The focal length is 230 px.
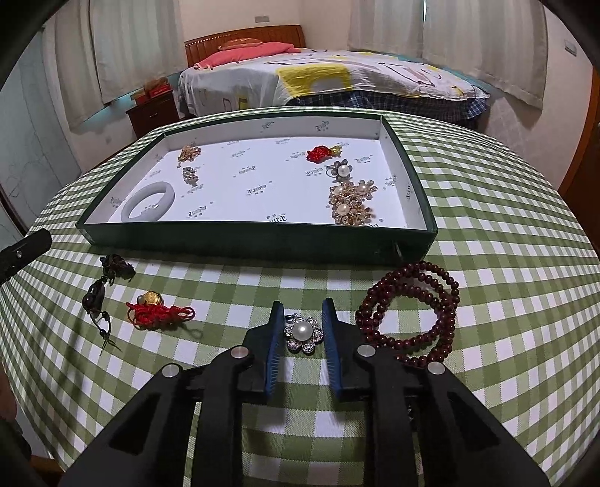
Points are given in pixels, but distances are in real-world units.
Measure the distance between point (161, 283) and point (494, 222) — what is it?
0.979 ft

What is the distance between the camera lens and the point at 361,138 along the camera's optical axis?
26.8 cm

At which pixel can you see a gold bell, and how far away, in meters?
(158, 309), 0.121 meters

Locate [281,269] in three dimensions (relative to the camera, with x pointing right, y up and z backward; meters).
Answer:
(-0.014, -0.012, -0.150)

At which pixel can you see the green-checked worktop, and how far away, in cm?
(488, 225), 16.6 cm

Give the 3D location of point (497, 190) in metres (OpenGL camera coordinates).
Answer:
(0.240, 0.075, -0.202)

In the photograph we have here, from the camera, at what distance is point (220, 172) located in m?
0.235

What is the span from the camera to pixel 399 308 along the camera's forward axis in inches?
5.01

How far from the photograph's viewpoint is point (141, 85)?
1314 millimetres

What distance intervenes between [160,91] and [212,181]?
2.144 m

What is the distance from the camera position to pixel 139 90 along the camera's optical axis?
51.91 inches

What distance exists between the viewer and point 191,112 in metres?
1.466

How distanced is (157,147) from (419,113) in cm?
91.4

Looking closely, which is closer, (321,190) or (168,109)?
(321,190)

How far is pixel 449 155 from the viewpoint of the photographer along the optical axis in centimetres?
25.2

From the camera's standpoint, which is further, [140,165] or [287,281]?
[140,165]

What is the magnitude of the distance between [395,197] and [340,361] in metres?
0.159

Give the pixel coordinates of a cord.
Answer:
(93,301)

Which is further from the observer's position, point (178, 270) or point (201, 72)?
point (201, 72)

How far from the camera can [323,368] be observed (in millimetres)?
109
